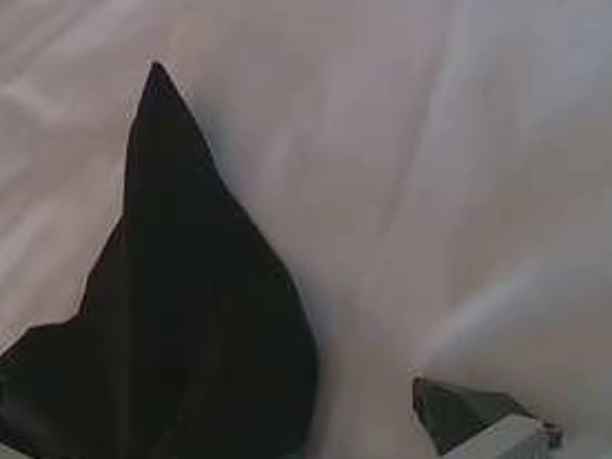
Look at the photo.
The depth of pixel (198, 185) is 0.316m.
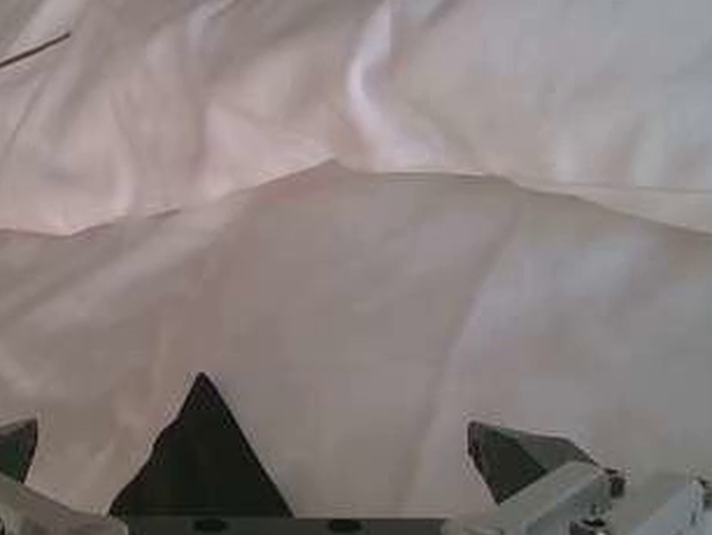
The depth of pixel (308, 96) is 0.360m.
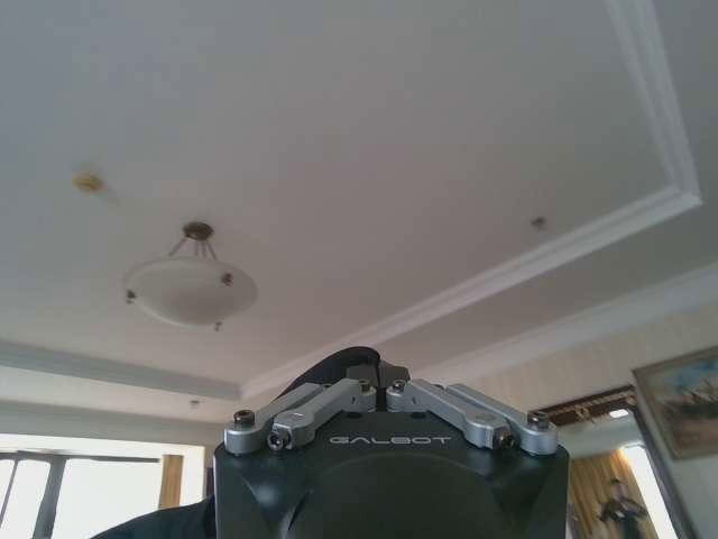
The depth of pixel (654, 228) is 2.459m.
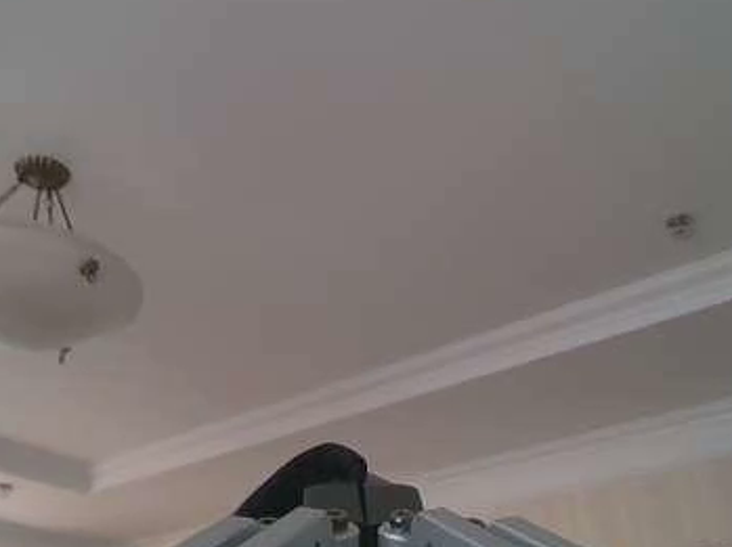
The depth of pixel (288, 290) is 2.764m.
